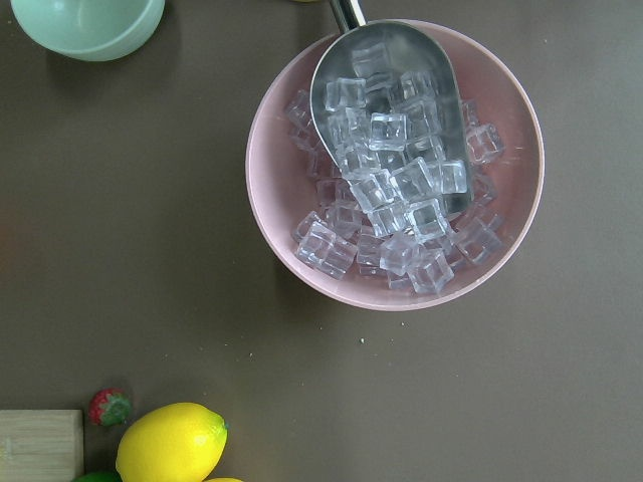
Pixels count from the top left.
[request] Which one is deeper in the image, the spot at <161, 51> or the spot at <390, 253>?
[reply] The spot at <161, 51>
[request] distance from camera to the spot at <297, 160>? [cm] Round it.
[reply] About 38 cm
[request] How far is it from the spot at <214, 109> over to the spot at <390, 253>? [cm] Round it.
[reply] About 22 cm
